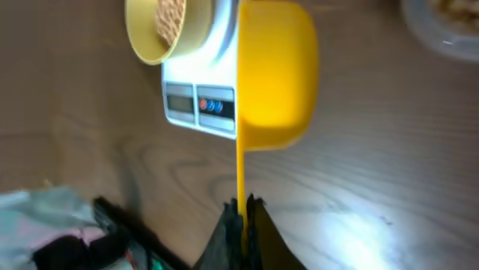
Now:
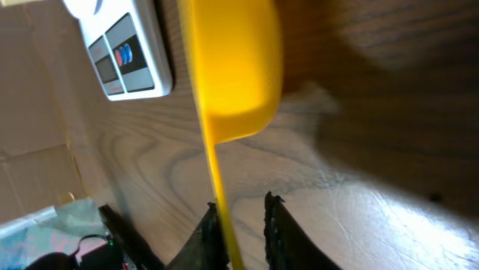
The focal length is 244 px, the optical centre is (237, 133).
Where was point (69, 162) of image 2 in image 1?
[53, 149]
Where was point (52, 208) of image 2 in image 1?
[22, 193]
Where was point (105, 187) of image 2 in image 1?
[109, 181]
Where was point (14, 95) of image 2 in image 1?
[12, 75]
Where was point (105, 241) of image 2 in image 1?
[104, 230]
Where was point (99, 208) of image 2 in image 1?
[95, 200]
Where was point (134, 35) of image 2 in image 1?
[232, 102]
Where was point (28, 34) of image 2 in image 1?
[39, 19]
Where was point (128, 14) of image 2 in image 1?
[232, 89]
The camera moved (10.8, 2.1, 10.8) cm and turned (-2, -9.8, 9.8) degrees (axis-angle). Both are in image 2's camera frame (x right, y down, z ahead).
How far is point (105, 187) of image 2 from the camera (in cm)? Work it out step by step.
Same point in image 1: (109, 181)
Lens distortion: small
Without the rotation = (109, 181) rotated by (2, 9.8, -9.8) degrees = (167, 185)
Disparity in x = 167 − 105 = 62 px
Pixels from centre = 167 − 237 = -70 px
Depth = (focal length × move right − pixels from centre × move ahead) / disparity = (244 × 10.8 − (-70) × 10.8) / 62 = (2635.2 − (-756)) / 62 = 3391.2 / 62 = 54.7 cm
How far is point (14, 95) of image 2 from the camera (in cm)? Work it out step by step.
Same point in image 1: (12, 75)
Lens distortion: small
Without the rotation = (12, 75) rotated by (2, 9.8, -9.8) degrees = (72, 105)
Disparity in x = 72 − 14 = 58 px
Pixels from centre = 72 − 237 = -165 px
Depth = (focal length × move right − pixels from centre × move ahead) / disparity = (244 × 10.8 − (-165) × 10.8) / 58 = (2635.2 − (-1782)) / 58 = 4417.2 / 58 = 76.2 cm
